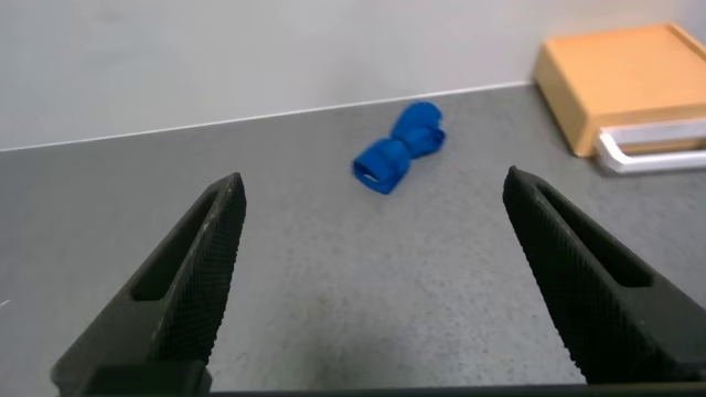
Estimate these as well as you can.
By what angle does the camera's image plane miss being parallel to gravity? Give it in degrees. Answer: 48
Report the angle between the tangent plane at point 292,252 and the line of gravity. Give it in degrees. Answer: 90
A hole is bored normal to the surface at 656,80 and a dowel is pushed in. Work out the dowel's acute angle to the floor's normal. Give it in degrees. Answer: 1
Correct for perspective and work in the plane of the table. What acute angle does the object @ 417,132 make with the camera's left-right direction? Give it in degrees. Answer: 39
